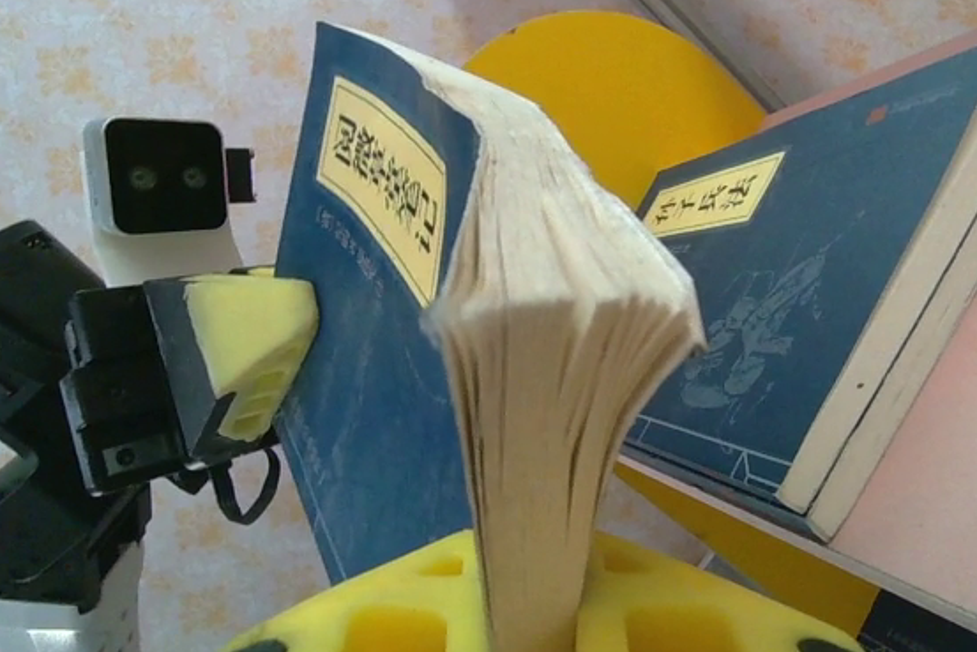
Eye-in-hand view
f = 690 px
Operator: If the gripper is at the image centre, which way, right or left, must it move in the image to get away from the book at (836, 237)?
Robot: left
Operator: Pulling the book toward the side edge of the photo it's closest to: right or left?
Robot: right
